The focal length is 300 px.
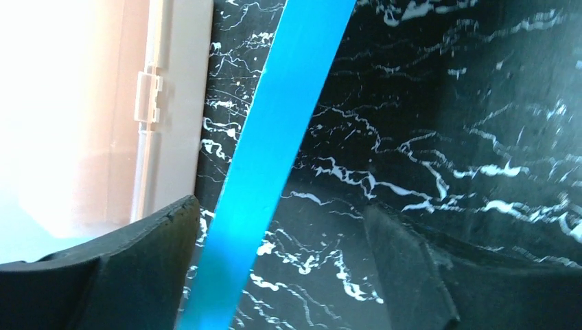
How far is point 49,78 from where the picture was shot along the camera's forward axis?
0.40 m

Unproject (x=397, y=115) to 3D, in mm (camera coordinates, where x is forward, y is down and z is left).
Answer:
(329, -58, -124)

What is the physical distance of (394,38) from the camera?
332 millimetres

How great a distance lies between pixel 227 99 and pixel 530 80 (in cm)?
39.5

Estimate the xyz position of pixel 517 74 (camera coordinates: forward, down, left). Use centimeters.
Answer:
(26.5, -8.4, -21.0)

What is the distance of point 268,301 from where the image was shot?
1.427 feet

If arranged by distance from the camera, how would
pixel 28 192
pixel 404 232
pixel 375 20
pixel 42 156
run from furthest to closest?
1. pixel 28 192
2. pixel 42 156
3. pixel 375 20
4. pixel 404 232

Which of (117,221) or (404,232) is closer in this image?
(404,232)

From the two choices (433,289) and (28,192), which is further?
(28,192)

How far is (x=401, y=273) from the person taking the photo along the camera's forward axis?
4.20 inches

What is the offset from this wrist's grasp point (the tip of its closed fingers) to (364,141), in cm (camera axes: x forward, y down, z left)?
(20.2, -4.8, -9.5)

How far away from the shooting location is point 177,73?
462 mm

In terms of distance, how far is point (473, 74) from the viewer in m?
0.29

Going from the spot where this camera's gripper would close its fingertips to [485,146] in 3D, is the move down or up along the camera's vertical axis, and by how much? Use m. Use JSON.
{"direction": "up", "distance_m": 0.038}

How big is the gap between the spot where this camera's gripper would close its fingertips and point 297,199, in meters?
0.26

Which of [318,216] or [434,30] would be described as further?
[318,216]

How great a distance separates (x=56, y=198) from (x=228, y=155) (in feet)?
0.79

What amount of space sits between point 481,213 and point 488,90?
0.383ft

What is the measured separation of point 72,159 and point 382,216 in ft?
1.32

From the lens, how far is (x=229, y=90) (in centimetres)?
49.3

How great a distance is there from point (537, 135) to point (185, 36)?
47.0 centimetres

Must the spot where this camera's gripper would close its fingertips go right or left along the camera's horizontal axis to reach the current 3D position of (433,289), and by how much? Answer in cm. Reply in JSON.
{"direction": "right", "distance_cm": 4.4}

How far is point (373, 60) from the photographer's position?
346 mm

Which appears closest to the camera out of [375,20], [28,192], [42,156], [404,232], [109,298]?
[109,298]

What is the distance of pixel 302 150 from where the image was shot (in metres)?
0.41

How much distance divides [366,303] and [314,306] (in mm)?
74

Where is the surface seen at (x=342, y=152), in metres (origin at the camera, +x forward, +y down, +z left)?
(0.368, -0.019, -0.071)
